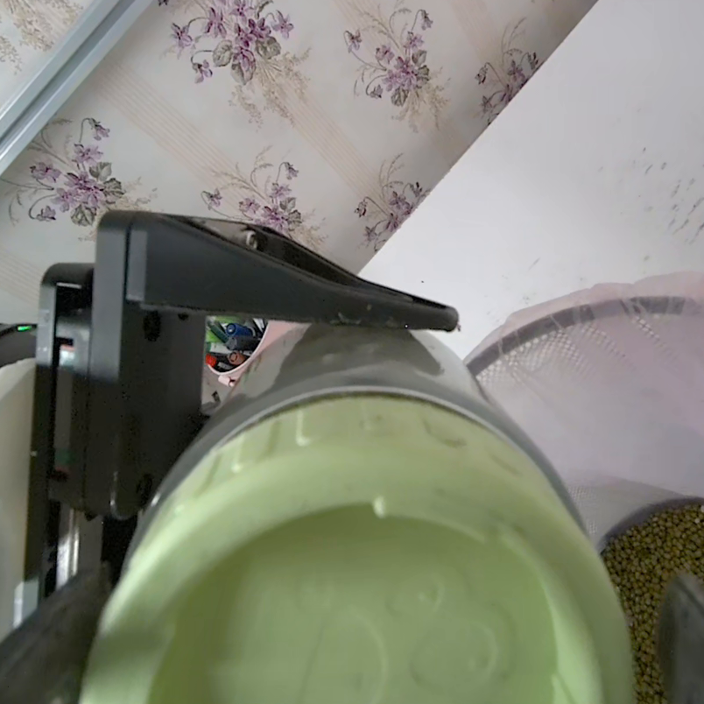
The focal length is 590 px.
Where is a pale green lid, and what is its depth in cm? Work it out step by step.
Location: (258, 653)
Opposite edges: (112, 598), (616, 598)
Apparent span = 616 - 112 = 504 px
Actual span: about 6.6 cm
Depth = focal length * actual span / apparent span = 590 * 6.6 / 504 = 7.7 cm
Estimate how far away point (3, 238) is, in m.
0.583
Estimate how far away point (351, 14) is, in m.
0.655
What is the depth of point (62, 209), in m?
0.598
